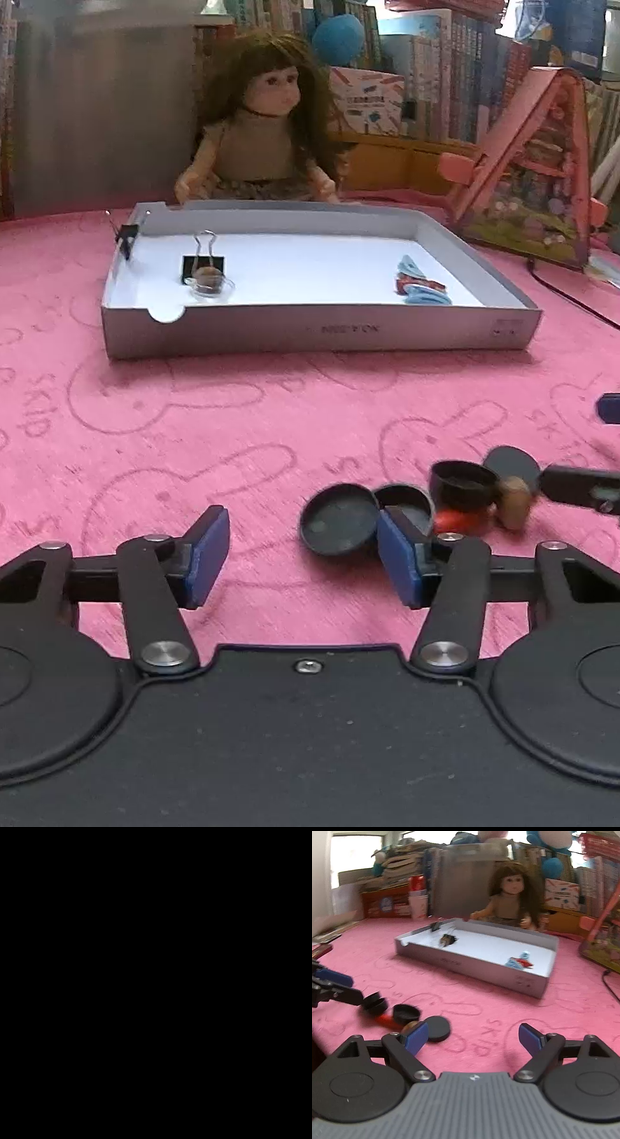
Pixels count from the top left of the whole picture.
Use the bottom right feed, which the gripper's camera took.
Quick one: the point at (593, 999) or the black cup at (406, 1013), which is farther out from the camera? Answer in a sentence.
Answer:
In terms of distance to the camera, between the black cup at (406, 1013) and the point at (593, 999) the larger belongs to the point at (593, 999).
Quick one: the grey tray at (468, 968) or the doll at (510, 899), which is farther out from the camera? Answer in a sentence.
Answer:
In terms of distance to the camera, between the doll at (510, 899) and the grey tray at (468, 968) the larger belongs to the doll.
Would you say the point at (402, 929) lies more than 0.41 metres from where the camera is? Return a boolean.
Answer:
True
